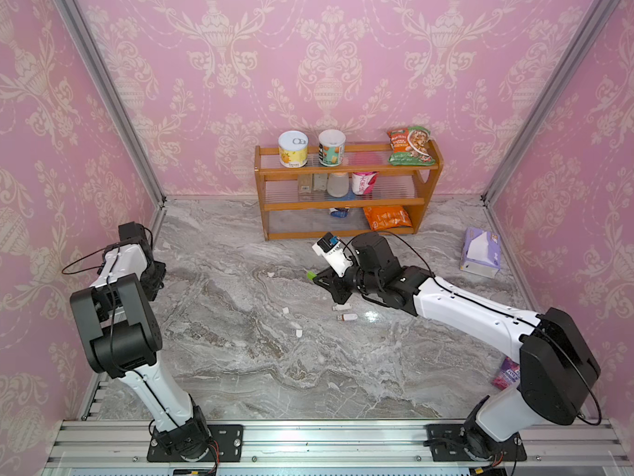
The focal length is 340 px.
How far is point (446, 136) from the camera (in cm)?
106.1
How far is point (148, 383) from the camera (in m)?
0.553
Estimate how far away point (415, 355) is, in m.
0.877
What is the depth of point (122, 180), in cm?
102.6
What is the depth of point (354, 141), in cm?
107.5
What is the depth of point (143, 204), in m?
1.174
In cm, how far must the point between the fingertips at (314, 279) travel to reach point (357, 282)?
14.5
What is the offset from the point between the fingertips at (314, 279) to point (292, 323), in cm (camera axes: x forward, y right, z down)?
10.9, -5.6, 13.4
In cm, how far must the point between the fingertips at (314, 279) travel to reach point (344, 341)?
20.5
